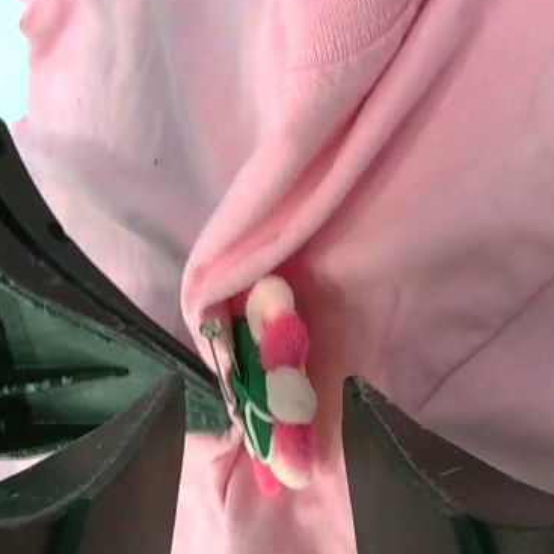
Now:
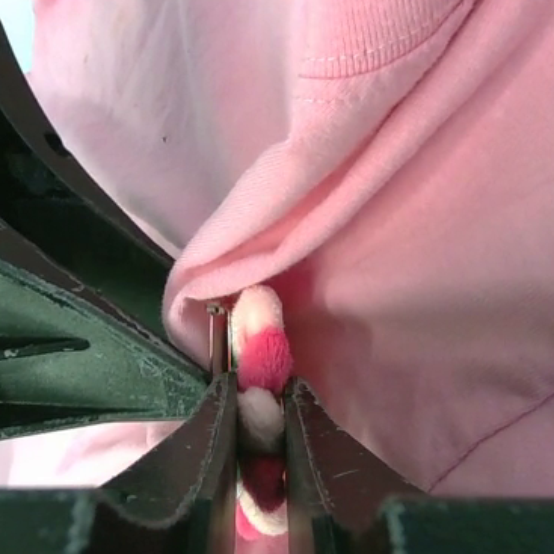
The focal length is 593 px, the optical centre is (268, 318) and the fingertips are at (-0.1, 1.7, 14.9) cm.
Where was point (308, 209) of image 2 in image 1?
[304, 194]
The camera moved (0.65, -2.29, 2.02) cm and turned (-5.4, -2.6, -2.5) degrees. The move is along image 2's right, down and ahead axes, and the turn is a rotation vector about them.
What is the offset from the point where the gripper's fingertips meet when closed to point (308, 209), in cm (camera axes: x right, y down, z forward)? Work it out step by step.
Match in image 1: (304, 194)
Lens distortion: small
With the camera's turn undone = (304, 194) rotated by (5.4, 2.6, 2.5) degrees = (339, 136)
Disparity in y = 136 − 209 = -73 px
Pixels from centre = 136 − 318 = -182 px
Depth = (focal length × move down − pixels from centre × move ahead) ÷ disparity = (593 × (-2.29) − (-182) × 2.02) ÷ (-73) = (-1357.97 − (-367.64)) ÷ (-73) = -990.33 ÷ (-73) = 13.6 cm
Right of the camera = (x − centre x) × depth ÷ focal length = (308 − 268) × 13.6 ÷ 593 = 0.9 cm
Down from the camera = (y − centre y) × depth ÷ focal length = (209 − 318) × 13.6 ÷ 593 = -2.5 cm
From the fingertips = (right, down, depth) − fingertips = (0.9, -2.5, 13.6) − (-0.1, 1.7, 14.9) = (1.0, -4.2, -1.3) cm
Is that point where the fingertips would close? no
